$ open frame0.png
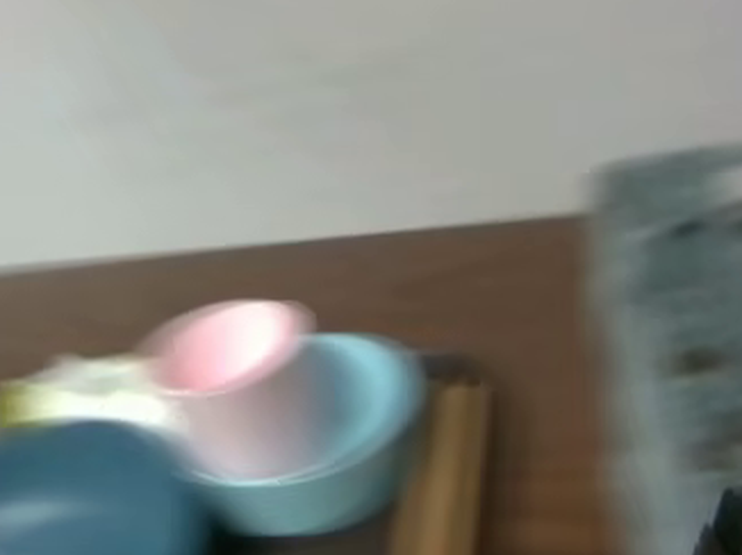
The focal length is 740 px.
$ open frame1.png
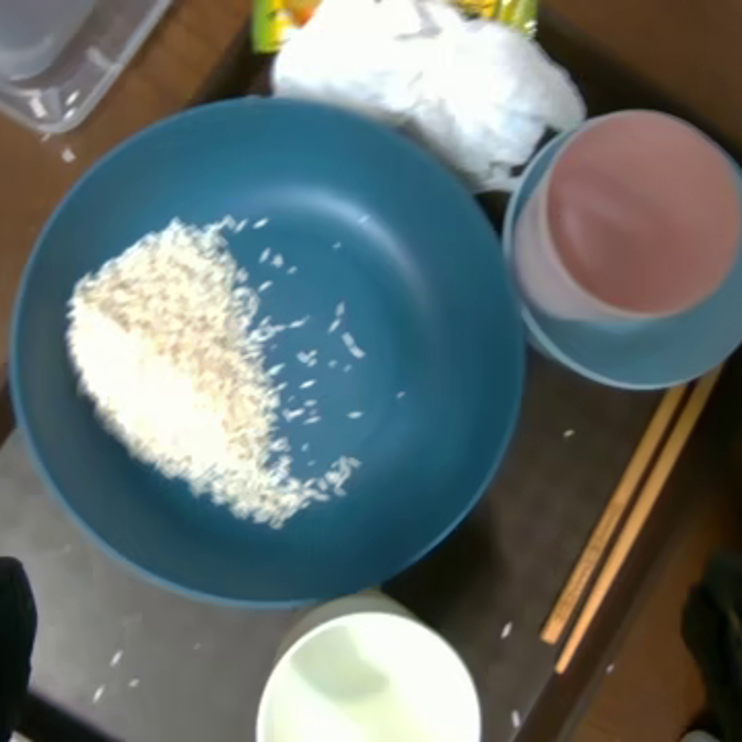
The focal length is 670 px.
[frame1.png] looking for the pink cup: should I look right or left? right
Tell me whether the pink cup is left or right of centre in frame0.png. left
